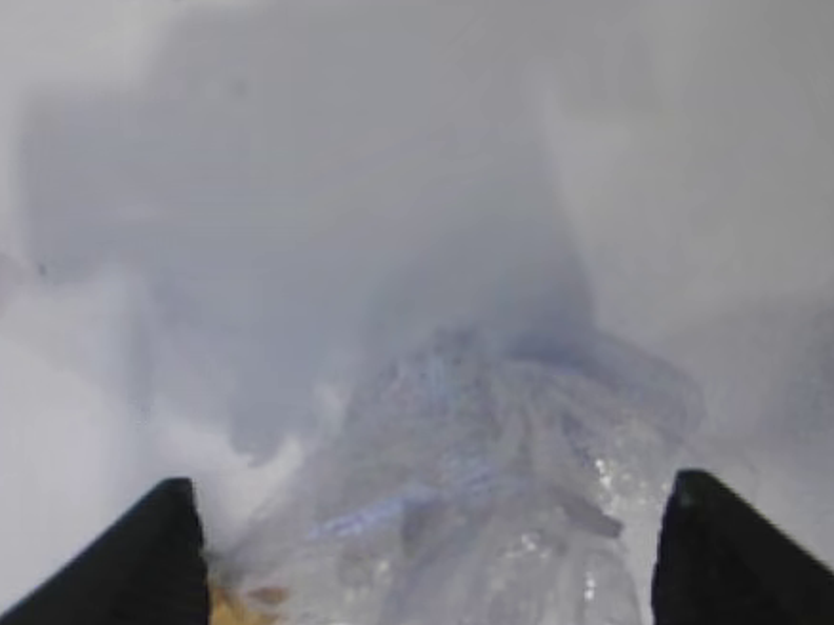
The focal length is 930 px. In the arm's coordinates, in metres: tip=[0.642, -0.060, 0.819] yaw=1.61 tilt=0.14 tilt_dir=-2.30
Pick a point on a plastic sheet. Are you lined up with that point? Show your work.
Plastic sheet: at (469, 589)
Going straight down, the gripper lands at: (436, 422)
Offset right in the picture ≈ 0.006 m
Offset up in the picture ≈ -0.028 m
Picture right, in the arm's axes = (cos(yaw), sin(yaw)) = (cos(1.61), sin(1.61)) = (-0.039, 0.999)
Picture up, in the arm's axes = (-sin(yaw), cos(yaw)) = (-0.999, -0.039)
Move = offset right × picture right + offset up × picture up = 0.006 × (-0.039, 0.999) + (-0.028) × (-0.999, -0.039) = (0.028, 0.007) m
Target = tip + move = (0.642, -0.060) + (0.028, 0.007) = (0.670, -0.053) m
Distance to move = √(0.028² + 0.007²) = 0.029 m
Lined up (within 0.02 m)? 0.029 ≥ 0.02, so no
